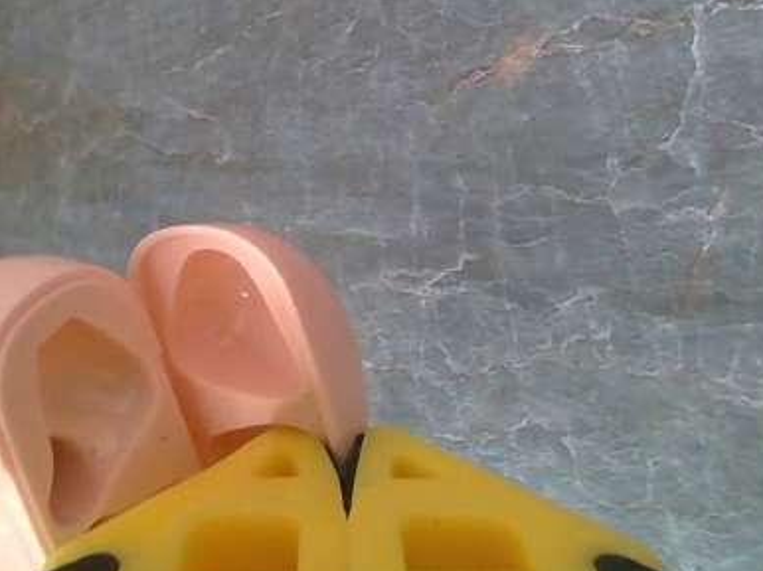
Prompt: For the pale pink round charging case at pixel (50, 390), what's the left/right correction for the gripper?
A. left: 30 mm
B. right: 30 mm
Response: A

